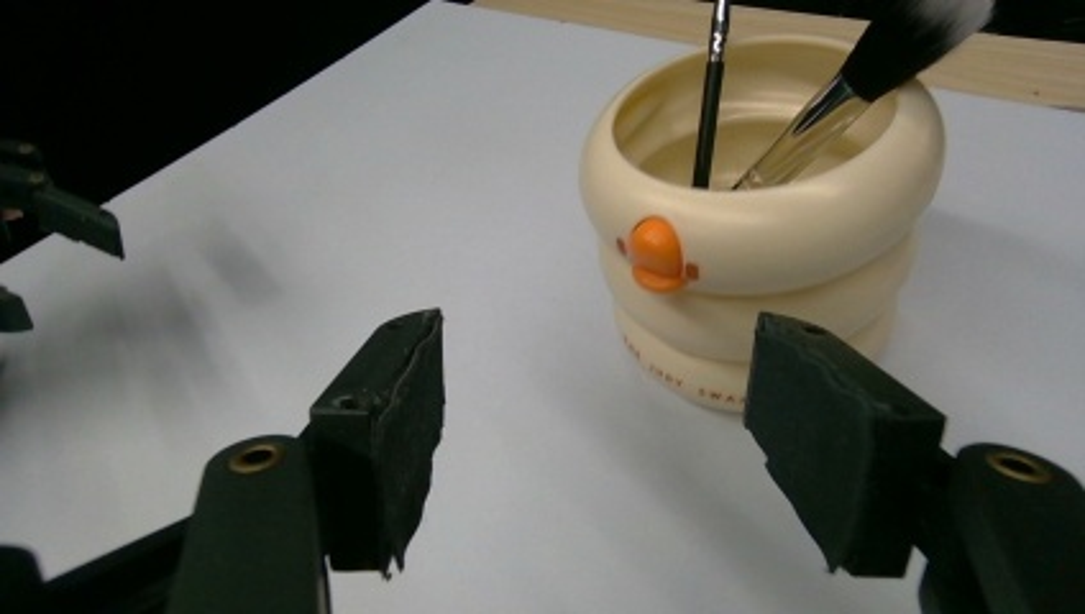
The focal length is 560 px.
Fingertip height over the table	10.7 centimeters
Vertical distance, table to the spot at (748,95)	7.8 centimeters
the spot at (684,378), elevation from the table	2.3 centimeters
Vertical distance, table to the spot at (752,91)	7.9 centimeters
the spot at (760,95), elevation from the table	7.7 centimeters
